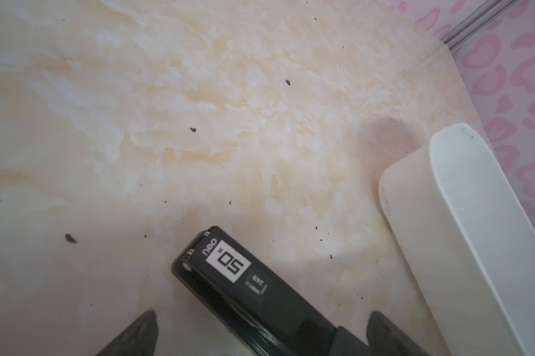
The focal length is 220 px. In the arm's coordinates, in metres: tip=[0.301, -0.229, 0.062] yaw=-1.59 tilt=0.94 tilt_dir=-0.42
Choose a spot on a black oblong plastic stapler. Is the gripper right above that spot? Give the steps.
Black oblong plastic stapler: at (260, 294)
Going straight down, the gripper lands at: (236, 319)
Offset right in the image ≈ 0.009 m
Offset up in the image ≈ 0.010 m
Image right, in the arm's axes = (cos(yaw), sin(yaw)) = (cos(-1.59), sin(-1.59)) = (-0.019, -1.000)
Image up, in the arm's axes = (-sin(yaw), cos(yaw)) = (1.000, -0.019)
Move = offset right · image right + offset up · image up = 0.009 · (-0.019, -1.000) + 0.010 · (1.000, -0.019) = (0.010, -0.009) m
New position = tip + move = (0.301, -0.229) + (0.010, -0.009) = (0.311, -0.238) m
Distance to move = √(0.010² + (-0.009)²) = 0.013 m
Lined up (within 0.02 m)? 0.013 < 0.02, so yes
